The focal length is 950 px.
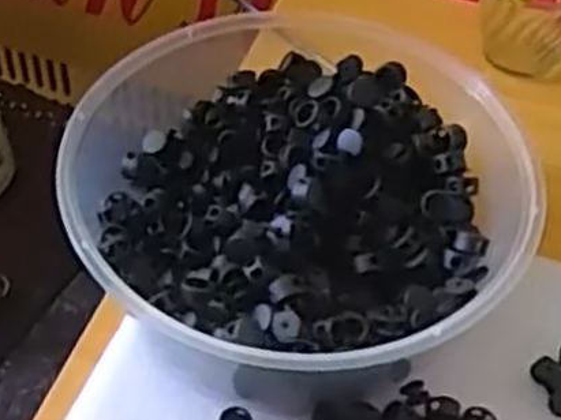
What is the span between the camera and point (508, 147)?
53.1 centimetres

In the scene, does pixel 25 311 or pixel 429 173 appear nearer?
pixel 429 173

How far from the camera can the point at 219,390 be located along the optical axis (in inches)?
20.29

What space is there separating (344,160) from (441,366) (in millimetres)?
126

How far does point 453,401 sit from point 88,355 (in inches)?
7.91

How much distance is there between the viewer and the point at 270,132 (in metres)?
0.582

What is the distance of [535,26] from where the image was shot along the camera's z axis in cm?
69.1

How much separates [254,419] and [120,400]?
0.239 feet

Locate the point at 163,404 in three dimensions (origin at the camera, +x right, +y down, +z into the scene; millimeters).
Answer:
(-63, 104, 513)

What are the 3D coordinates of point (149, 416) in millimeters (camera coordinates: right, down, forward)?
(-70, 110, 509)

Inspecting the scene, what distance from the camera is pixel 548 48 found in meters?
0.702

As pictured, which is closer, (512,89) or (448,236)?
(448,236)

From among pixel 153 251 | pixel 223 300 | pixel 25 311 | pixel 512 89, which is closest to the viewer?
pixel 223 300

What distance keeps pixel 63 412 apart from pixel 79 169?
0.438 feet

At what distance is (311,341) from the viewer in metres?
0.463

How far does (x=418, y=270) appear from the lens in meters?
0.541

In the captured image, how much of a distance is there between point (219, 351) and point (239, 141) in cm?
19.1

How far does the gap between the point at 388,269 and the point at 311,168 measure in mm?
71

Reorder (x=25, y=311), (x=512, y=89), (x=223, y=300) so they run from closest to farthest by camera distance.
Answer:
(x=223, y=300) < (x=512, y=89) < (x=25, y=311)

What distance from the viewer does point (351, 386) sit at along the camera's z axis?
51.5 cm

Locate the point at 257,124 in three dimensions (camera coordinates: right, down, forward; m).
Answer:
(-0.015, -0.053, 0.590)

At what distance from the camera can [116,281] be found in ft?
1.506

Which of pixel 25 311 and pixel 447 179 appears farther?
pixel 25 311
